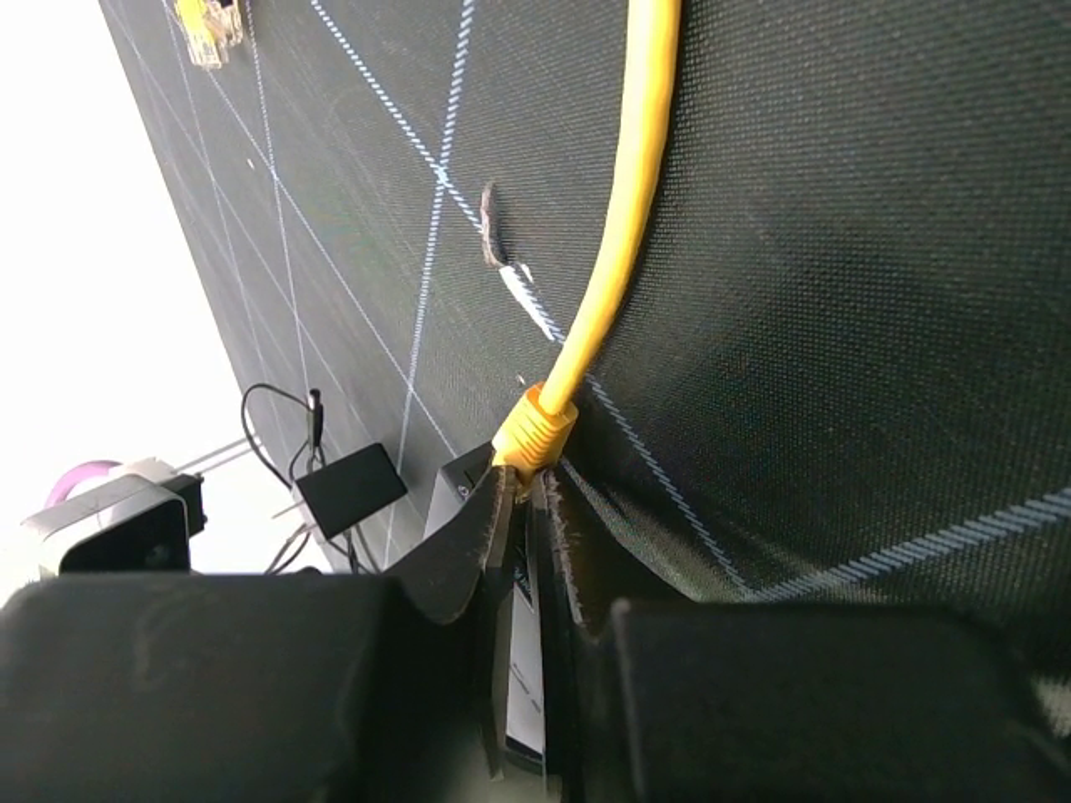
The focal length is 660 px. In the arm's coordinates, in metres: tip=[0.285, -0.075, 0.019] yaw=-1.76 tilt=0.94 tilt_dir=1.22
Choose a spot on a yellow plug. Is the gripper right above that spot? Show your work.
Yellow plug: at (539, 427)
Where the gripper would land: (568, 456)
Error right in the image ~ 0.004 m
Error up in the image ~ 0.020 m
Image right, in the arm's axes = (cos(yaw), sin(yaw)) = (cos(-1.76), sin(-1.76)) = (-0.188, -0.982)
Image up, in the arm's axes = (-sin(yaw), cos(yaw)) = (0.982, -0.188)
Move = error right * image right + error up * image up = 0.004 * (-0.188, -0.982) + 0.020 * (0.982, -0.188) = (0.019, -0.008) m
Target = tip + move = (0.285, -0.075) + (0.019, -0.008) = (0.304, -0.083) m
Length of the move = sqrt(0.019**2 + (-0.008)**2) = 0.021 m
Lined up (within 0.02 m)? 0.021 >= 0.02, so no
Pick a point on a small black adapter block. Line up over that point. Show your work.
Small black adapter block: at (353, 489)
Where the gripper would land: (568, 456)
Error right in the image ~ -0.129 m
Error up in the image ~ -0.123 m
Image right, in the arm's axes = (cos(yaw), sin(yaw)) = (cos(-1.76), sin(-1.76)) = (-0.188, -0.982)
Image up, in the arm's axes = (-sin(yaw), cos(yaw)) = (0.982, -0.188)
Move = error right * image right + error up * image up = -0.129 * (-0.188, -0.982) + (-0.123) * (0.982, -0.188) = (-0.097, 0.150) m
Target = tip + move = (0.285, -0.075) + (-0.097, 0.150) = (0.188, 0.075) m
Length of the move = sqrt((-0.097)**2 + 0.150**2) = 0.179 m
Lined up before moving (within 0.02 m)? 0.179 >= 0.02, so no
